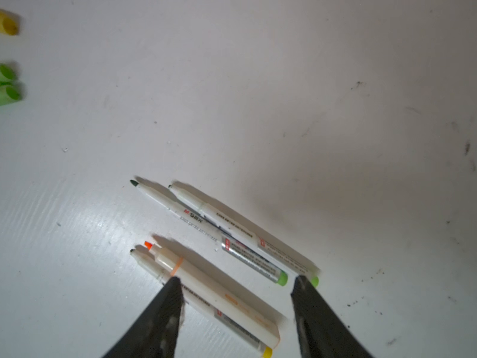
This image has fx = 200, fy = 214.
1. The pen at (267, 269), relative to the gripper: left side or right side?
right
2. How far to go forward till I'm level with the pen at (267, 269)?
0.045 m
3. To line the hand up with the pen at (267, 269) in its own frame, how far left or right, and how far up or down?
0.024 m right / 0.043 m down
